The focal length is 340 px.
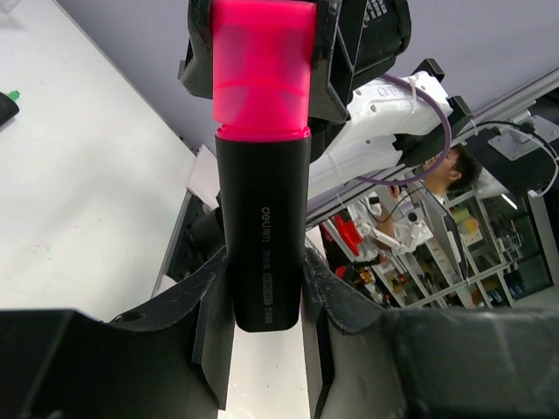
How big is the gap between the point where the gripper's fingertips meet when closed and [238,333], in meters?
0.41

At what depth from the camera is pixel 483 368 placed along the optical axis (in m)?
0.03

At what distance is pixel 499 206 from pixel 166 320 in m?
4.94

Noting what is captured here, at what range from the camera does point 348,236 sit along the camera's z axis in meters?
1.51

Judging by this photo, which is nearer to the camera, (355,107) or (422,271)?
(355,107)

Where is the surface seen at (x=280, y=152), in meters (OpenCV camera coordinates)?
(0.000, -0.018, 0.101)

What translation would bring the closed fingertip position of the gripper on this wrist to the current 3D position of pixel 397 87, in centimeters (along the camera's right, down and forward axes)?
(13.0, -15.2, 21.5)

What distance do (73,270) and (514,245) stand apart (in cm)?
516.4

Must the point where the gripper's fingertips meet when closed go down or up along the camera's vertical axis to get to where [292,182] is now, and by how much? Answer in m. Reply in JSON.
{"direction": "up", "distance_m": 0.026}

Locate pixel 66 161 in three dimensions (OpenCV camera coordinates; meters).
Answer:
(-0.250, -0.062, 0.393)

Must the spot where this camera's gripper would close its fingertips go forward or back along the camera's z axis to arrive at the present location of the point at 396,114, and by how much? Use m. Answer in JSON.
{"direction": "forward", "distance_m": 0.210}

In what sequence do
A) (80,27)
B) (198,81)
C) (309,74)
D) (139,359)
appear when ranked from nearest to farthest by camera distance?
(139,359) → (309,74) → (198,81) → (80,27)

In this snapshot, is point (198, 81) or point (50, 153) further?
point (50, 153)

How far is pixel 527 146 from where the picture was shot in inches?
28.06

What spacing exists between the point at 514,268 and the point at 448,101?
5005mm

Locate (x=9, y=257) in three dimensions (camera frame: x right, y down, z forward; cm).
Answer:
(-22.9, 3.6, 28.4)

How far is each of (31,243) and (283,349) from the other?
0.44m

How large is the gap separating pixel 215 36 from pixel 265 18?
0.049ft

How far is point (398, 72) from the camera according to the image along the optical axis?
0.66 m

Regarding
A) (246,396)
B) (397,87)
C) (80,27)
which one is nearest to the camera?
(397,87)

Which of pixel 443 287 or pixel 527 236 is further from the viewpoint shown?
pixel 443 287

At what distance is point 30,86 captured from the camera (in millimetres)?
401

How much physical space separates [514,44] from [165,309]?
82.0cm

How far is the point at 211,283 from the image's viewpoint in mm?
101

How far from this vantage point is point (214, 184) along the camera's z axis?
70.0cm

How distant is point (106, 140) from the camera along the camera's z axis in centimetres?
47.5

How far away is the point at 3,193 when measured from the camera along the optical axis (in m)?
0.31
